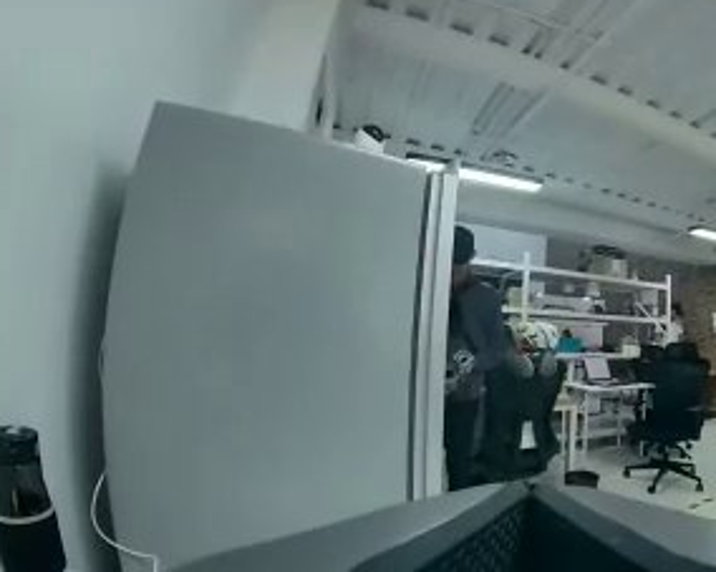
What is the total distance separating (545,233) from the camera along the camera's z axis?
3.989 metres

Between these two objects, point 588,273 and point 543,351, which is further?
point 588,273

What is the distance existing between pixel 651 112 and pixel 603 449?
3209 mm

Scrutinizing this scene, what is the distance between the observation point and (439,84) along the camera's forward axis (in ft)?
8.504

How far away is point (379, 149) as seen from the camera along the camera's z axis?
0.916 meters

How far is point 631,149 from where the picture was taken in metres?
2.613

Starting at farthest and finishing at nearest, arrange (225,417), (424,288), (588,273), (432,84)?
1. (588,273)
2. (432,84)
3. (424,288)
4. (225,417)

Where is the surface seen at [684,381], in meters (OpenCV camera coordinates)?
(2.485, 0.808, 2.207)

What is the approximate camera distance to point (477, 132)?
309.4cm

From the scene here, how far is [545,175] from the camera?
3530 millimetres

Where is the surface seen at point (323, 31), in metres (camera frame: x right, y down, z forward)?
(-0.192, -0.937, 1.372)

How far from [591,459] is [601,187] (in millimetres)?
2891

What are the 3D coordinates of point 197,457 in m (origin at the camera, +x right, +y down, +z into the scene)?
(-0.263, 0.257, 0.610)

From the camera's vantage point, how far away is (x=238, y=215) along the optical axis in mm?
650

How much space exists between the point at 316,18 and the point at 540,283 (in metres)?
3.377

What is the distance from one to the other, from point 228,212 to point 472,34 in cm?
211.2

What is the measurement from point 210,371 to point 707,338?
536.0cm

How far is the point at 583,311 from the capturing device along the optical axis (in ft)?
11.606

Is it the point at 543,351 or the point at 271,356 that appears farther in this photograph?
the point at 543,351

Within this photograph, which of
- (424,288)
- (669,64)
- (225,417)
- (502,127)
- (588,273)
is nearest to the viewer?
(225,417)

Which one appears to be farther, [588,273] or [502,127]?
[588,273]

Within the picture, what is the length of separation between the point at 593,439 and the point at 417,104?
12.510 feet

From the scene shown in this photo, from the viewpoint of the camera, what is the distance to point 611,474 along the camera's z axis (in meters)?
2.475
